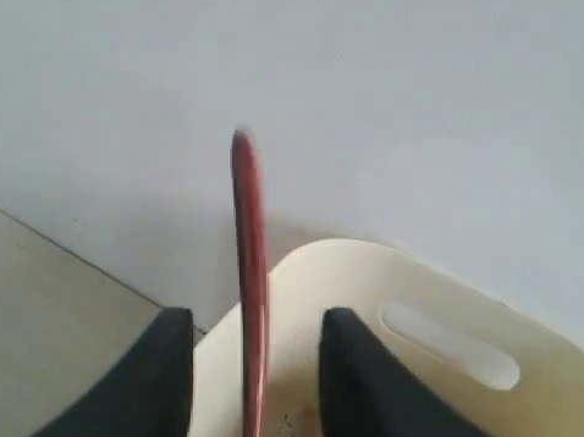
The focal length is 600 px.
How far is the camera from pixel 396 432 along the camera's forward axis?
7.7 cm

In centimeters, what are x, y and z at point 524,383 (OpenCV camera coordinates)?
(11.9, 8.4, 32.5)

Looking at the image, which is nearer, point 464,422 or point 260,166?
point 464,422

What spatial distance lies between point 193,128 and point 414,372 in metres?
0.192

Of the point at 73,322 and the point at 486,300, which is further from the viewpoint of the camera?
the point at 73,322

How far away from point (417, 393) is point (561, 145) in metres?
0.216

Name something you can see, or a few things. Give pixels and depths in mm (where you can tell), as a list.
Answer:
- dark wooden spoon [251, 281]
- cream bin [550, 409]: 319 mm

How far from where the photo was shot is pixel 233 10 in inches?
12.20

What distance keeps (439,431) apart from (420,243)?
253 mm

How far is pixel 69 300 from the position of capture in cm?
43.5

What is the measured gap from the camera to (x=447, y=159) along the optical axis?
29.7 centimetres

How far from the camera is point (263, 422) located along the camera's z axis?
0.383 meters

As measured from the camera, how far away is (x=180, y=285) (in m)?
0.431

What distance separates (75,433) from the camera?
0.242ft

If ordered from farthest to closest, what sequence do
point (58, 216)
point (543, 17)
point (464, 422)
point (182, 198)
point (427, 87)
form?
point (58, 216) → point (182, 198) → point (427, 87) → point (543, 17) → point (464, 422)

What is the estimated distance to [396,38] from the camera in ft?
0.917

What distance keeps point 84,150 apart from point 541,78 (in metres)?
0.292

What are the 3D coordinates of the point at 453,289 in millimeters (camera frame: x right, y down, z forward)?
(83, 37, 322)
